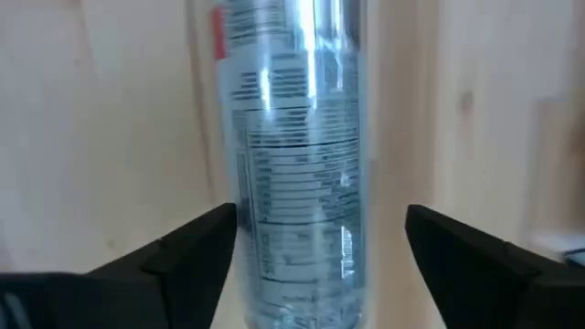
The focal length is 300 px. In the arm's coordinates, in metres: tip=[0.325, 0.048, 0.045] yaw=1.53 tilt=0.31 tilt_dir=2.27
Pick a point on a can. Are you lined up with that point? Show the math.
Can: at (292, 164)
Going straight down, the gripper lands at: (324, 216)
Gap right in the image ≈ -0.015 m
Gap up in the image ≈ 0.021 m
Image right, in the arm's axes = (cos(yaw), sin(yaw)) = (cos(1.53), sin(1.53)) = (0.041, 0.999)
Image up, in the arm's axes = (-sin(yaw), cos(yaw)) = (-0.999, 0.041)
Move = gap right × image right + gap up × image up = -0.015 × (0.041, 0.999) + 0.021 × (-0.999, 0.041) = (-0.022, -0.014) m
Goal = tip + move = (0.325, 0.048) + (-0.022, -0.014) = (0.303, 0.034) m
Distance to move = √((-0.022)² + (-0.014)²) = 0.026 m
Lined up (within 0.02 m)? 0.026 ≥ 0.02, so no
